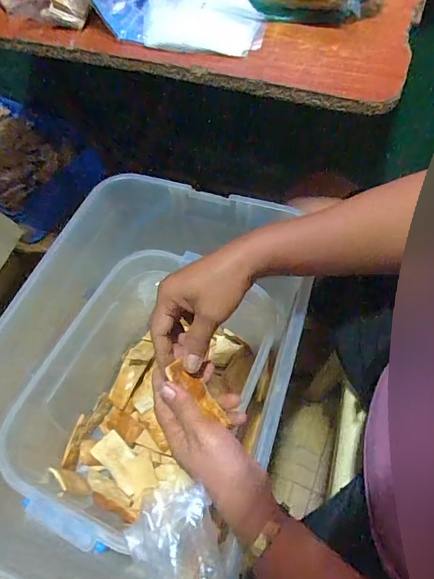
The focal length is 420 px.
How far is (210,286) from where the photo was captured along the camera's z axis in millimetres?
369

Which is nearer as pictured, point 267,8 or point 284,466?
point 267,8

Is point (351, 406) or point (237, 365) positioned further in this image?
point (237, 365)

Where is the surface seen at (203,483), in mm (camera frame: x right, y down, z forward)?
(-11, 149, 336)

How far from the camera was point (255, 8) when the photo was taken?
453 millimetres

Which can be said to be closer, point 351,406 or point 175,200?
point 351,406

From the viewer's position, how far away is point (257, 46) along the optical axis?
435 mm

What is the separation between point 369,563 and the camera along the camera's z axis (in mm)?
345

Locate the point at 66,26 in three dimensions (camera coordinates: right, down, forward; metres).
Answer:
(-0.176, -0.309, 0.474)

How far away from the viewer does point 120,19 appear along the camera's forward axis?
456 millimetres

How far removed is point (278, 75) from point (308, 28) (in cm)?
10.3

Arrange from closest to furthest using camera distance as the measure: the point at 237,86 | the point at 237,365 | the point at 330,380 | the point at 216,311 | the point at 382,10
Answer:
1. the point at 216,311
2. the point at 237,86
3. the point at 382,10
4. the point at 237,365
5. the point at 330,380

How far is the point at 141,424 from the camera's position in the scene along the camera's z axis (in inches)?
24.61

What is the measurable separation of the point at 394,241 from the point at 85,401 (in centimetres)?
50.2

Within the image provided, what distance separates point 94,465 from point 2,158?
111.1 cm

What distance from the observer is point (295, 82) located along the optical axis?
40.5cm

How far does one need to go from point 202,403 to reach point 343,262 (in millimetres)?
181

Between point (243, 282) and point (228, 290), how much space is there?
1.5cm

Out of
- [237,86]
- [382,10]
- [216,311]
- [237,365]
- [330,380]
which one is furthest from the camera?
[330,380]

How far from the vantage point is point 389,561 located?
1.129 feet

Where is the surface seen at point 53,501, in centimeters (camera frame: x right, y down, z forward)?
(-16.3, 20.9, 43.0)

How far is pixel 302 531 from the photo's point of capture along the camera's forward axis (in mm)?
323

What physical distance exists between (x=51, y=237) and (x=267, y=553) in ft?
3.345
